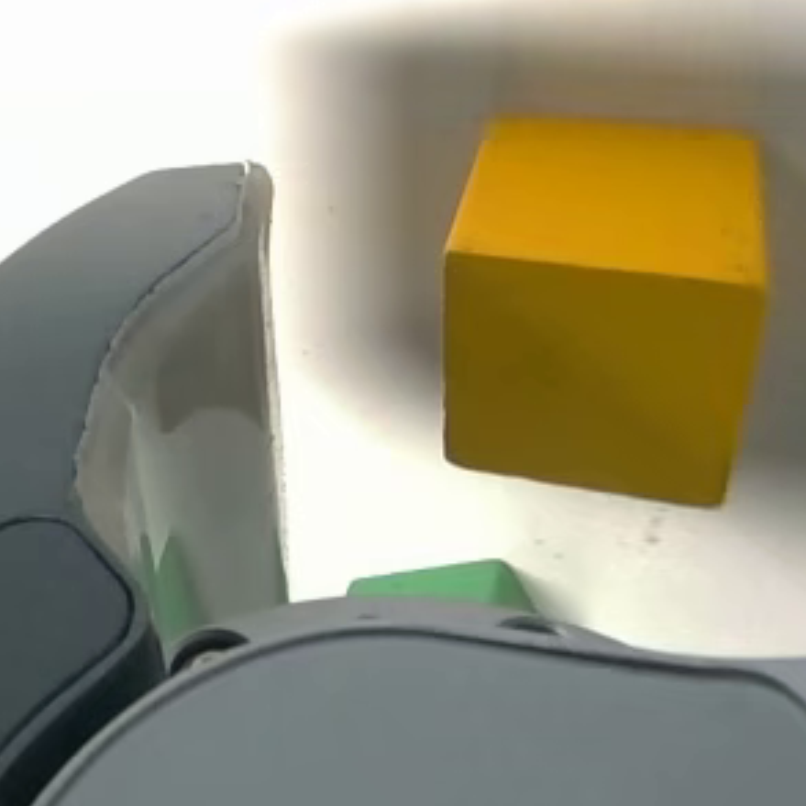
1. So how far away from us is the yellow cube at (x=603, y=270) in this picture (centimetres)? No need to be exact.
The camera is 14cm from the yellow cube at (x=603, y=270).
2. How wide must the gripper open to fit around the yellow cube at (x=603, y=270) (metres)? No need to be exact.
Roughly 0.04m.
